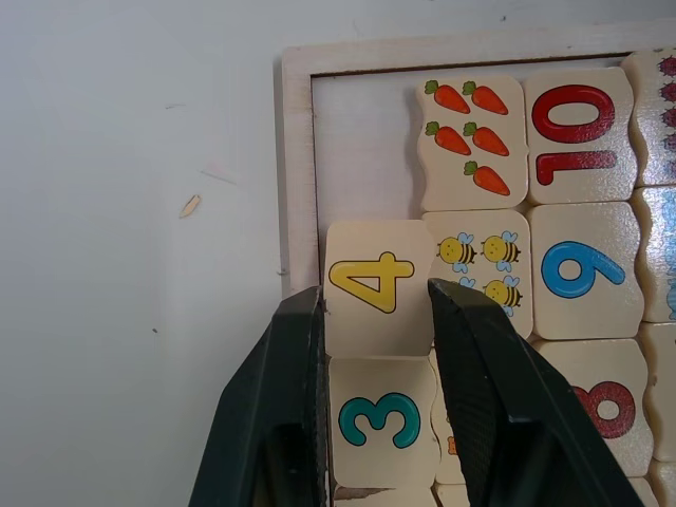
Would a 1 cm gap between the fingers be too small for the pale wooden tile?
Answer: yep
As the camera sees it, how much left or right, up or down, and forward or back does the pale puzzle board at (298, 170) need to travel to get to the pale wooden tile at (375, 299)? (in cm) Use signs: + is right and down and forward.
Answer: [2.0, 3.4, -1.7]
